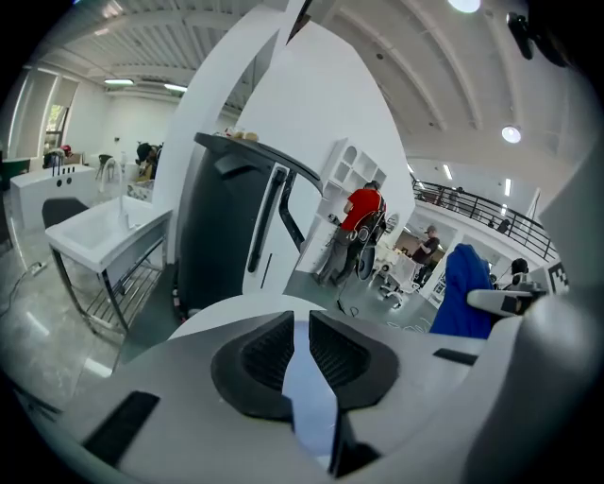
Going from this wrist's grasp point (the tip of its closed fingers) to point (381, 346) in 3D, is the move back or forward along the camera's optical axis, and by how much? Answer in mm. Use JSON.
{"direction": "back", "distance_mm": 57}

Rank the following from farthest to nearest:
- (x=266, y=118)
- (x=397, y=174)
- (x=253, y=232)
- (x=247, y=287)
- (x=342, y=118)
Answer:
(x=397, y=174) > (x=342, y=118) > (x=266, y=118) > (x=247, y=287) > (x=253, y=232)

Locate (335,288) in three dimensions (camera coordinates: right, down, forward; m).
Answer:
(0.457, 0.646, 1.861)

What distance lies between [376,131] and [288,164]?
7.800 ft

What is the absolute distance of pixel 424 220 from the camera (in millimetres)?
4644

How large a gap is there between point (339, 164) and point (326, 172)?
211mm

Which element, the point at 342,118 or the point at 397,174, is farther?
the point at 397,174

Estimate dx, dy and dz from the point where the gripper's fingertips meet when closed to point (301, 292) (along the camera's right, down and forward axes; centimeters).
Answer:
(-1.3, 51.0, 140.5)

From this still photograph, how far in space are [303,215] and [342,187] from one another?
1.435 metres

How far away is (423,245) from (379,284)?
1.202 metres

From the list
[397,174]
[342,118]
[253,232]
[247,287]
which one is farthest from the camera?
[397,174]

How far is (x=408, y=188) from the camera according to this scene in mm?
2653

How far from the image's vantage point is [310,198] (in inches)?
28.88

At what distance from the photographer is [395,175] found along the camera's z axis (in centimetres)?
238.9

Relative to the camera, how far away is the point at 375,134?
1.918 m

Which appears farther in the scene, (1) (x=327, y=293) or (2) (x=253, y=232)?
(1) (x=327, y=293)

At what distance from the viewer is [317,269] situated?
1.952 metres

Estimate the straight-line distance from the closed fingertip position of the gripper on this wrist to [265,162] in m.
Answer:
0.603

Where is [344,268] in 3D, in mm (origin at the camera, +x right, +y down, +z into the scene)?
(585, 375, 1876)

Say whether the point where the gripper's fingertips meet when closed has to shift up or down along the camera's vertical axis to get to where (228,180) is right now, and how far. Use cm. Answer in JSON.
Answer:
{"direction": "up", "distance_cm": 30.2}

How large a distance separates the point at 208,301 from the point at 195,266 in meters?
0.231

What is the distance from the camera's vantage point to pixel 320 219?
5.515 ft

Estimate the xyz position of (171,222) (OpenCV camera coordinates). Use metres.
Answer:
(-0.975, -0.141, 0.839)

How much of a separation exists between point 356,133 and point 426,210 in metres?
4.461

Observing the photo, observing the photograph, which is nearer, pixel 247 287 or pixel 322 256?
pixel 247 287

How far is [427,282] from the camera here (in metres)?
3.333

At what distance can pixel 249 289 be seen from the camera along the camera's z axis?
77.2 centimetres
